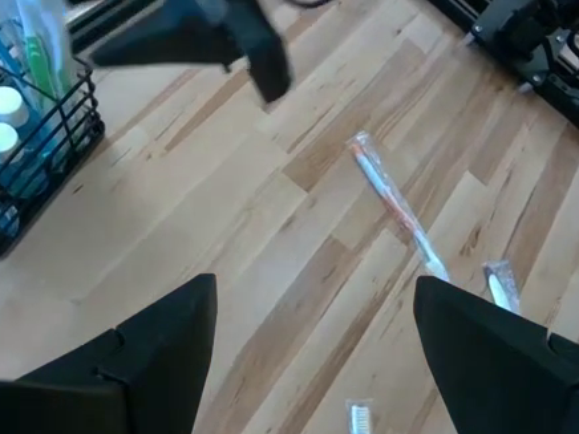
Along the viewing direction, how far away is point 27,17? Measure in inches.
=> ~10.7 inches
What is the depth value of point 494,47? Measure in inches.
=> ~24.1 inches
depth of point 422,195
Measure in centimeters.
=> ~51.2 centimeters
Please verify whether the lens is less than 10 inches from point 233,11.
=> yes
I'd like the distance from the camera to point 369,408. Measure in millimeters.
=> ~407 millimeters
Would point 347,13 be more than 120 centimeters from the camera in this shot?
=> no
